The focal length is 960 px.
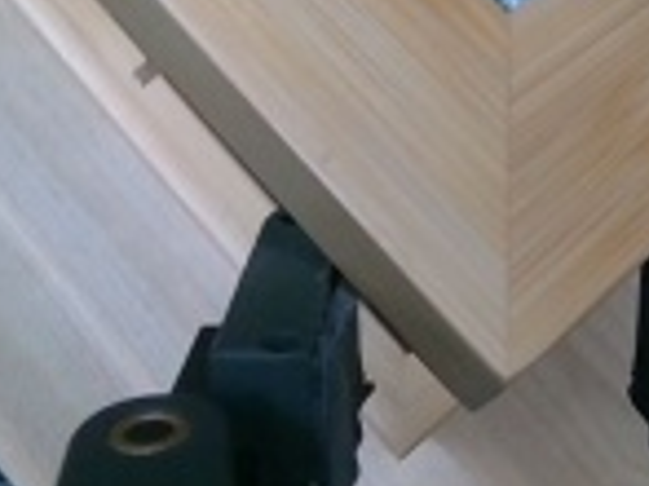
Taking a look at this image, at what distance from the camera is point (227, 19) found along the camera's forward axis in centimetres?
9.0

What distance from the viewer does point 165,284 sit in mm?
242

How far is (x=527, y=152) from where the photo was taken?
0.087 meters

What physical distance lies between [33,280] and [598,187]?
188 millimetres

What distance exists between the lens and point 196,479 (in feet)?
0.218

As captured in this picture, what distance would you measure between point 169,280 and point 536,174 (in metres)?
0.166

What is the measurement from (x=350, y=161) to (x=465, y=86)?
1.3 centimetres

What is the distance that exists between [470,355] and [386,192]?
16 millimetres

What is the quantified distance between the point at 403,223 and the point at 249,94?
0.019 m

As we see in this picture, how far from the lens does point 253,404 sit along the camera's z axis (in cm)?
7.6

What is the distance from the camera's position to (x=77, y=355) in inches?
9.55

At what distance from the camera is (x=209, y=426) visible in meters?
0.072

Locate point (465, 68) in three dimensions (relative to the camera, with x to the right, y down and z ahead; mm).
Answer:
(13, -17, 89)

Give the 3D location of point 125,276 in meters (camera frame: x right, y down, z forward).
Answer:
(-0.048, 0.008, 0.244)

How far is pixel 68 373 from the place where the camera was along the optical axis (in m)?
0.242

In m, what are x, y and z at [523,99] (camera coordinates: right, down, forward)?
(0.019, -0.014, 0.088)

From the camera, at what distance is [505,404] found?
0.741 ft

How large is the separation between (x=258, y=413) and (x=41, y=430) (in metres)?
0.180
